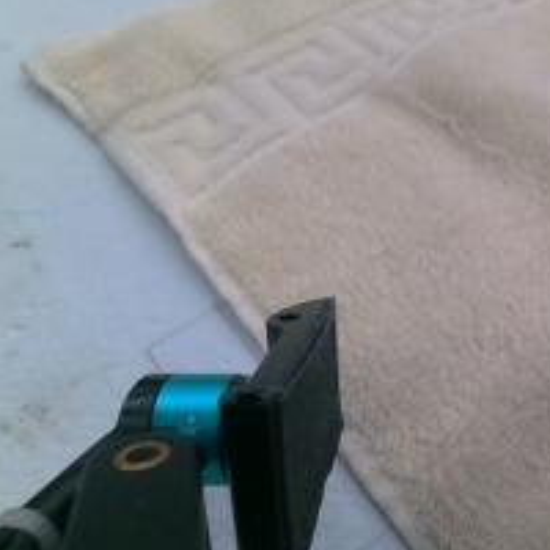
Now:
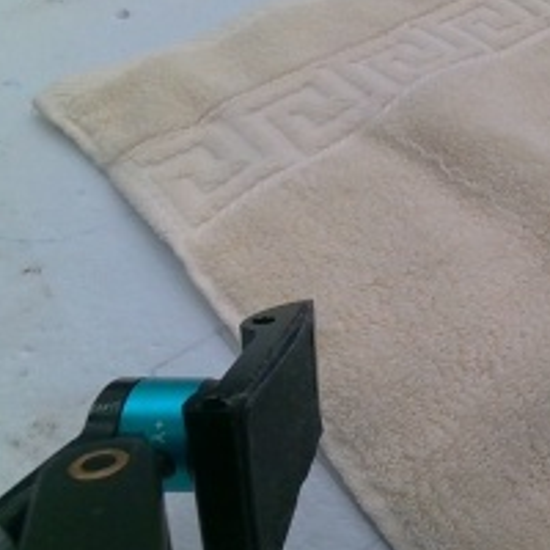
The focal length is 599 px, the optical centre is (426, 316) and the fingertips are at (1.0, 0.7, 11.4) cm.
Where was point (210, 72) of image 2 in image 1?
[206, 31]
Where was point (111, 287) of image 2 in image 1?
[104, 261]
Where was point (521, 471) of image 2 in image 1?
[542, 456]
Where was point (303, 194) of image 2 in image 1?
[306, 159]
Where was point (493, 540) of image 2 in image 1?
[513, 531]
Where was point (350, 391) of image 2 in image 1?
[357, 371]
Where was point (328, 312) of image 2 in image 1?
[334, 286]
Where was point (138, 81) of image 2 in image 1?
[130, 41]
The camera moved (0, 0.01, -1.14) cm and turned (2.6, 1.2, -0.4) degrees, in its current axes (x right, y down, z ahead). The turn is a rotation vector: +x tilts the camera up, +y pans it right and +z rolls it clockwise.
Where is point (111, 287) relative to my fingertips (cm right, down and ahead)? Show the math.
In image 1: (104, 261)
Lens distortion: small
Corrected for the turn = (104, 261) rotated by (-2.6, -1.2, 0.4) degrees = (89, 286)
Shift in x = 89 - 111 = -22 px
Pixels from centre = 89 - 426 = -337 px
Depth = (focal length · move right - pixels from centre · move ahead) / shift = (599 · 0 - (-337) · (-1.14)) / (-22) = (0 - 384.18) / (-22) = -384.18 / (-22) = 17.5 cm
Right of the camera = (x - centre x) · depth / focal length = (111 - 426) · 17.5 / 599 = -9.2 cm
Down from the camera = (y - centre y) · depth / focal length = (287 - 316) · 17.5 / 599 = -0.8 cm
Offset = (right, down, depth) - fingertips = (-9.2, -0.8, 17.5) - (1.0, 0.7, 11.4) = (-10.2, -1.5, 6.1) cm
If I closed now, would that point be between the fingertips? no
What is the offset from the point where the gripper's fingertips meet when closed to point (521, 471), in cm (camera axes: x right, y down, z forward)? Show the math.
In image 1: (542, 456)
Lens distortion: small
Corrected for the turn = (542, 456) rotated by (-2.6, -1.2, 0.4) degrees = (529, 485)
Shift in y = 485 - 471 = 14 px
Pixels from centre = 485 - 316 = 169 px
Depth = (focal length · move down - pixels from centre · move ahead) / shift = (599 · 0.01 - 169 · (-1.14)) / 14 = (5.99 - (-192.66)) / 14 = 198.65 / 14 = 14.2 cm
Right of the camera = (x - centre x) · depth / focal length = (521 - 426) · 14.2 / 599 = 2.3 cm
Down from the camera = (y - centre y) · depth / focal length = (471 - 316) · 14.2 / 599 = 3.7 cm
Offset = (right, down, depth) - fingertips = (2.3, 3.7, 14.2) - (1.0, 0.7, 11.4) = (1.3, 3.0, 2.8) cm
If I closed now, would that point be between the fingertips? no
